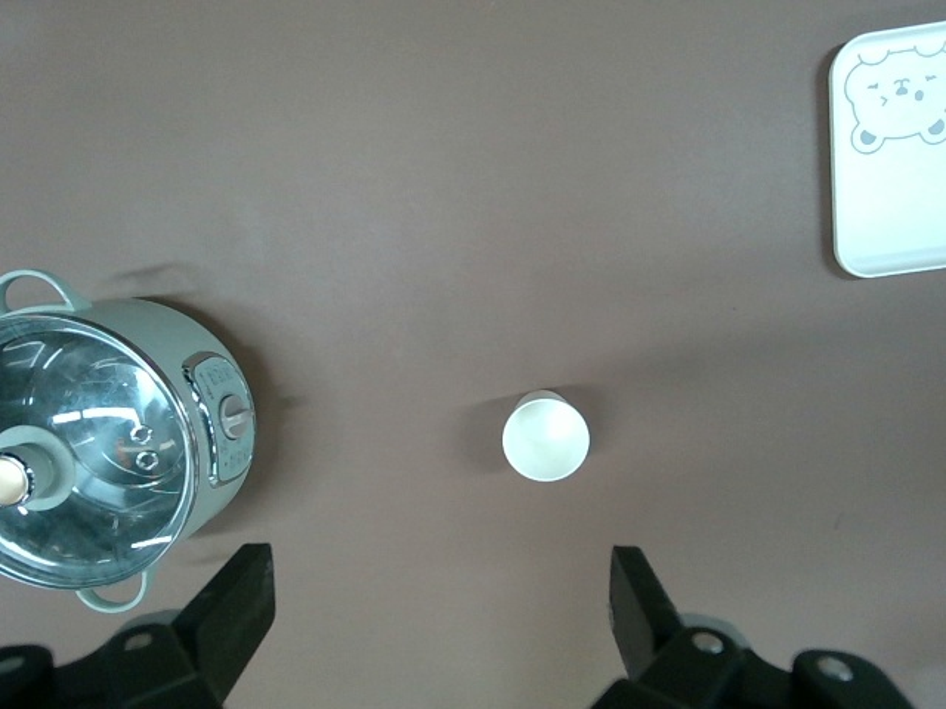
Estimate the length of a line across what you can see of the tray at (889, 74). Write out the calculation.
Real span ≈ 21.9 cm
Edges: (887, 31), (887, 273)
Span in the image = 273 − 31 = 242 px
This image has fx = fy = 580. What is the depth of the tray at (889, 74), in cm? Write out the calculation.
Distance from the camera = focal length × real span / span in the image = 580 × 21.9 / 242 = 52.5 cm
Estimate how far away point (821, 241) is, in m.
0.56
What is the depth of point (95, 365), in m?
0.53
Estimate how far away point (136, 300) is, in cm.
55.1
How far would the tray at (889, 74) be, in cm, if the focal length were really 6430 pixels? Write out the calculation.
Distance from the camera = focal length × real span / span in the image = 6430 × 21.9 / 242 = 581.9 cm
